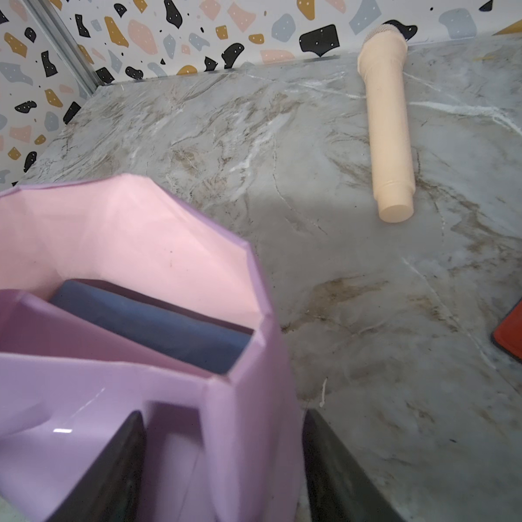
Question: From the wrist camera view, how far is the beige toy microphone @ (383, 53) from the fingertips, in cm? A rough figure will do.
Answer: The distance from the fingertips to the beige toy microphone is 37 cm.

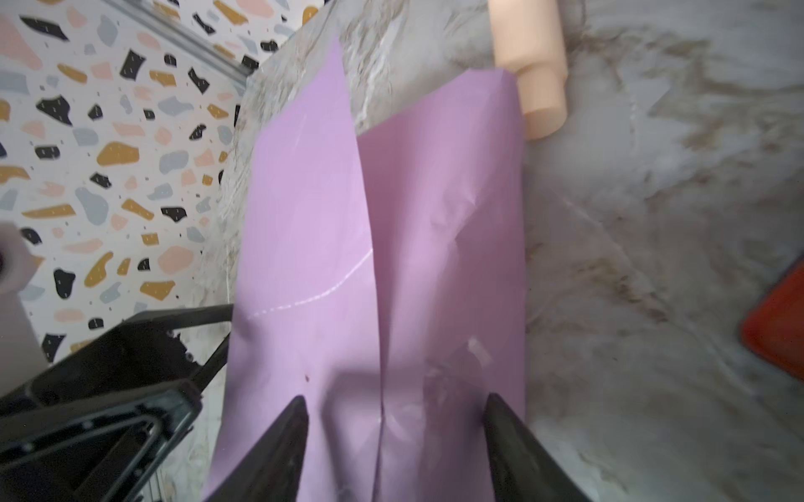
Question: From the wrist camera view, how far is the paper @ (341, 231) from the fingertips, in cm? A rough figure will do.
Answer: The distance from the fingertips to the paper is 6 cm.

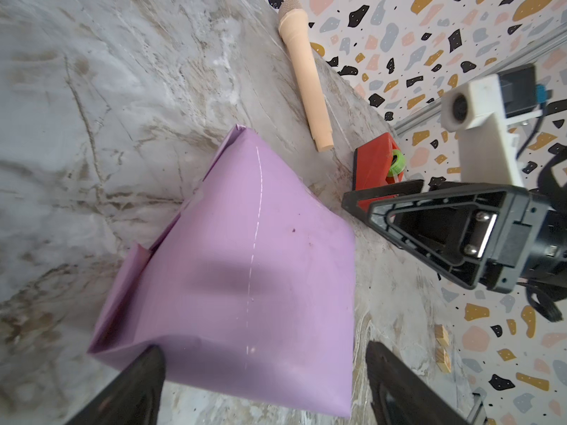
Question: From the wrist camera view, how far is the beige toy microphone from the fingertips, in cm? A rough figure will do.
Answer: The distance from the fingertips to the beige toy microphone is 44 cm.

